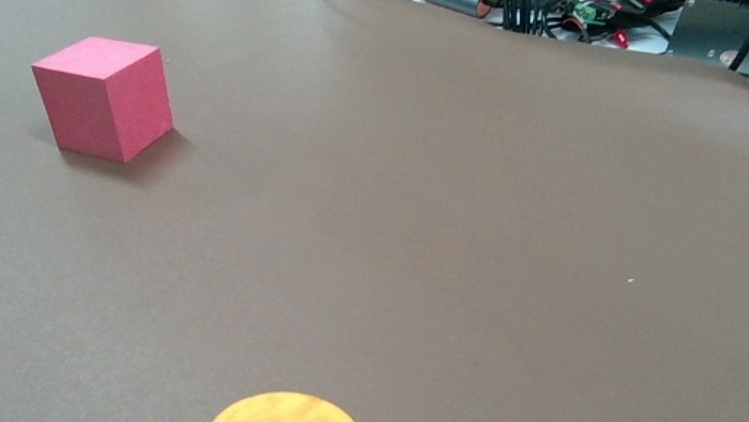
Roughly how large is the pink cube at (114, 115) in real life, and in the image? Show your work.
Actual span ≈ 9.1 cm
Edge pixels: (88, 38), (129, 159)
Apparent span = √((129 - 88)² + (159 - 38)²) = 128 px
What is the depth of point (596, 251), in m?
0.31
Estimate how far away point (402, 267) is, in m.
0.30
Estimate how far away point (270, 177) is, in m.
0.37
